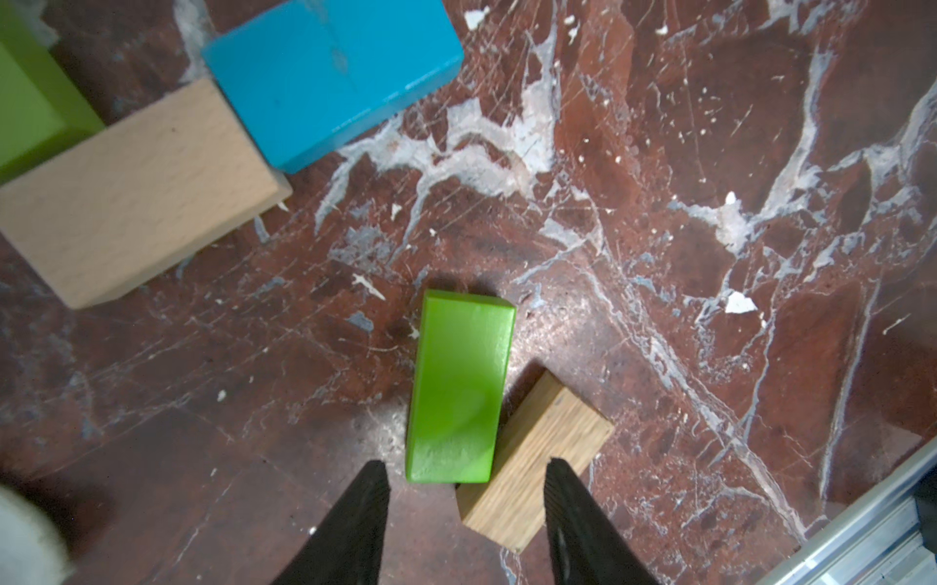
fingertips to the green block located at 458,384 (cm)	2.5
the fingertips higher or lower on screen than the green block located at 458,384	lower
